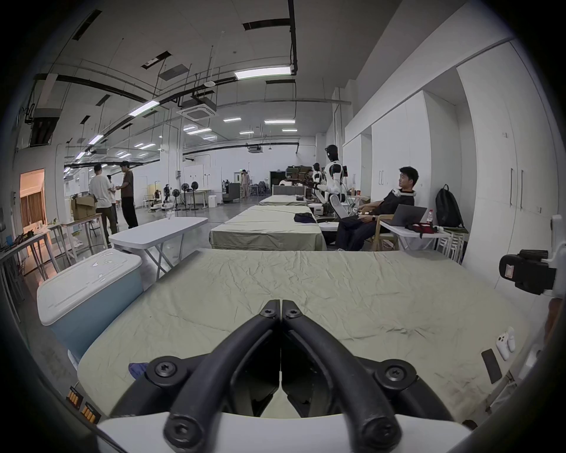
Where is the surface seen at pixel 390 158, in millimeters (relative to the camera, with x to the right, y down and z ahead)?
(1801, -1156, 2292)

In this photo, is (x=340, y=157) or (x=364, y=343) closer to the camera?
(x=364, y=343)

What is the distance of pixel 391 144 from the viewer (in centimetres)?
219.7

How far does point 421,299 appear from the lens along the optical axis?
1.828ft

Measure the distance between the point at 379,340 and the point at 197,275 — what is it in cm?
86.8

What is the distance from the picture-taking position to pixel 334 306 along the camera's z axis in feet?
1.994

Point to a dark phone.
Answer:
(491, 365)

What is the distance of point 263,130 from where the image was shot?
7.200 m

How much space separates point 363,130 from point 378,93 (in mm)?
1056

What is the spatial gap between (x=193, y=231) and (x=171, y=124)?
21.903 feet

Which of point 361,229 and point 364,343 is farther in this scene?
point 361,229

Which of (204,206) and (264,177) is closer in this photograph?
(204,206)

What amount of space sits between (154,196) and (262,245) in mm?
7520

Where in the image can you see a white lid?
(89, 293)

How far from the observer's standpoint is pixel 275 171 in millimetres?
7571

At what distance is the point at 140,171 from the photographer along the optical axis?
6197 mm

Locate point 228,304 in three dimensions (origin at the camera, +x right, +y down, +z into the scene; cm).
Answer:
(-22.1, 31.0, 61.0)

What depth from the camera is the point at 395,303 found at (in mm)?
570

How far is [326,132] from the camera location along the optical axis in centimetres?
763.1
